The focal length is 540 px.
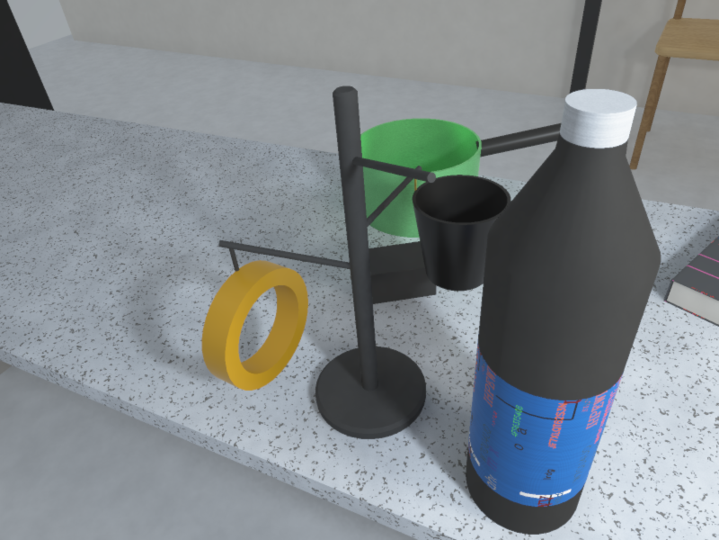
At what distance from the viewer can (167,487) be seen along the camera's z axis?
116.8cm

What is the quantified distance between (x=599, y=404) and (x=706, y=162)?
2236 mm

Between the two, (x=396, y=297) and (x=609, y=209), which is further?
(x=396, y=297)

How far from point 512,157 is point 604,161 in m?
2.131

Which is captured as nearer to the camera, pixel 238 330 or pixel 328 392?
pixel 238 330

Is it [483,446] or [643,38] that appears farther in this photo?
[643,38]

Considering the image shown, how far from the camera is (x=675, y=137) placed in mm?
2303

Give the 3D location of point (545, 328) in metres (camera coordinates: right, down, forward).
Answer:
(0.096, 0.030, 0.276)

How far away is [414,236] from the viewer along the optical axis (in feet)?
2.330

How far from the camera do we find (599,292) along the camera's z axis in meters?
0.256

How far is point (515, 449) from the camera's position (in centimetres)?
34.4

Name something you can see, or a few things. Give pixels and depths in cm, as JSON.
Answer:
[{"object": "cup", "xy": [457, 241], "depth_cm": 44.1}, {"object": "box", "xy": [399, 273], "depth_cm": 59.0}, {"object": "bottle", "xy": [558, 319], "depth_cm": 26.9}]

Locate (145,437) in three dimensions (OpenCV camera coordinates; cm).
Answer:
(-50.7, 39.6, 127.4)

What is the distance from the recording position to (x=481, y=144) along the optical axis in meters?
0.702

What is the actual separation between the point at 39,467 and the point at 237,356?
110.6 cm

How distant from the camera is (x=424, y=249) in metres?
0.475

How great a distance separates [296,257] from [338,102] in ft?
0.418

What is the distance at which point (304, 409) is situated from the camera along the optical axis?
19.80 inches
